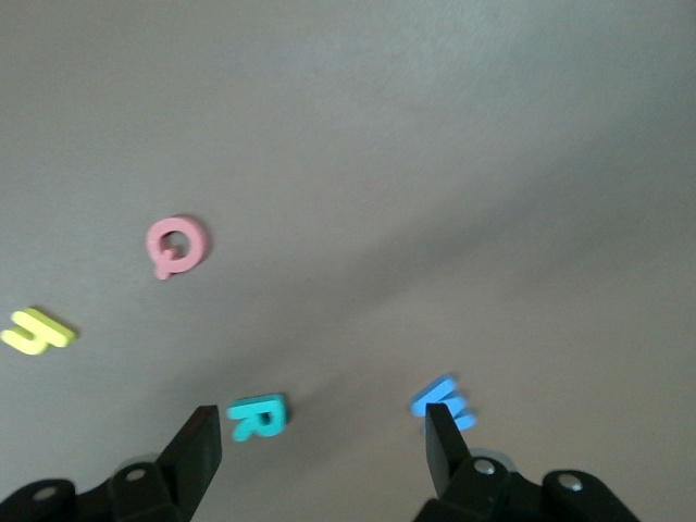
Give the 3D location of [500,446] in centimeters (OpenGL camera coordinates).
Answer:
(10.4, -12.7, -28.9)

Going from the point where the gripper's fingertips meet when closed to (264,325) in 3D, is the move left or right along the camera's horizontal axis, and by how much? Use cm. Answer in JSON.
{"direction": "left", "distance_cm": 4.3}

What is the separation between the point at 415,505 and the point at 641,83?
0.31m

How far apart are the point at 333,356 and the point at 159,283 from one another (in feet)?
0.39

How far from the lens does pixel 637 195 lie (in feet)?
0.85

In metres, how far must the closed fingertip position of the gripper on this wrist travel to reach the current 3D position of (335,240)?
0.12

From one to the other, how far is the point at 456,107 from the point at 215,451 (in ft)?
0.70

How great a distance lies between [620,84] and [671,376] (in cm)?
19.6

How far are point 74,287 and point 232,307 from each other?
0.317ft

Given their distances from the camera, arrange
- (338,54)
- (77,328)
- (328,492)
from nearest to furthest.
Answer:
(338,54)
(77,328)
(328,492)

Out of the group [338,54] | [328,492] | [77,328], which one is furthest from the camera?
[328,492]

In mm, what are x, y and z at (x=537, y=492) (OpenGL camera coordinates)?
(47, -57, -104)

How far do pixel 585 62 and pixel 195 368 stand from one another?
0.986 ft

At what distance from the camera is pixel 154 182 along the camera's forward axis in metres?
0.25

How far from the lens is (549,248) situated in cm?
26.3

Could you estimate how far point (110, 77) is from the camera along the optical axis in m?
0.23

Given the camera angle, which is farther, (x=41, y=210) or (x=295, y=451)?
(x=295, y=451)

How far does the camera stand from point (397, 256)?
26.0cm

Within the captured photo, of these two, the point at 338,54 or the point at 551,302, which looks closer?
the point at 338,54

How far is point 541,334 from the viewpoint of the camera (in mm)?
274

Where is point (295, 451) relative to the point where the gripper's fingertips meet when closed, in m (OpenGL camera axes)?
(-0.026, -0.068, -0.120)

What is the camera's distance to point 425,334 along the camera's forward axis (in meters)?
0.27

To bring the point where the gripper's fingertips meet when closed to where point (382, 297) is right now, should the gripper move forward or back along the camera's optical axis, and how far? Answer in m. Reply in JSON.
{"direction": "forward", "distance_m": 0.101}

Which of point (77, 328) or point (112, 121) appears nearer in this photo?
point (112, 121)

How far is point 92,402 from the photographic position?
27.1 centimetres

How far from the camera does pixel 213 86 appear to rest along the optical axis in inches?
9.35

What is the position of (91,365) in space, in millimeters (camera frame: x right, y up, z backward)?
(-165, -66, -266)
